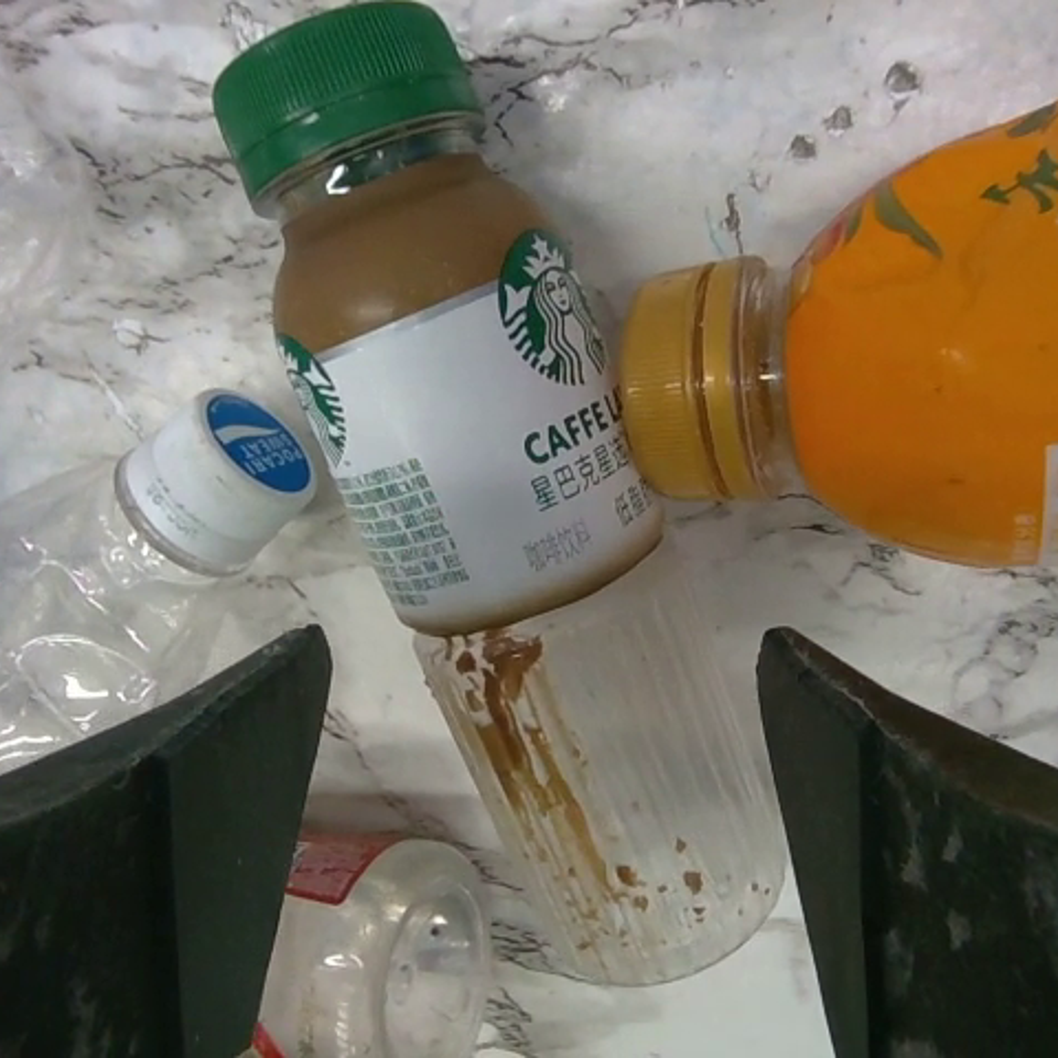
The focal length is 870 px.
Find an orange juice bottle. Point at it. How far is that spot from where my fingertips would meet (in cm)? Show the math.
Where the fingertips would meet: at (539, 648), depth ~ 14.9 cm
Orange juice bottle: at (1008, 331), depth ~ 10.4 cm
Forward = object depth - fingertip depth = 10.4 - 14.9 = -4.5 cm
Right of the fingertips ~ 5.9 cm
Down from the fingertips ~ -4.4 cm
Distance = sqrt(forward**2 + right**2 + down**2) = sqrt((-4.5)**2 + 5.9**2 + (-4.4)**2) = 8.6 cm
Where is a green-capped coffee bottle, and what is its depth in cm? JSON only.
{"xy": [446, 417], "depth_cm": 12.8}
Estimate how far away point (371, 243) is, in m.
0.125
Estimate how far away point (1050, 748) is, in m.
0.183
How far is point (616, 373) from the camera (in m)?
0.143
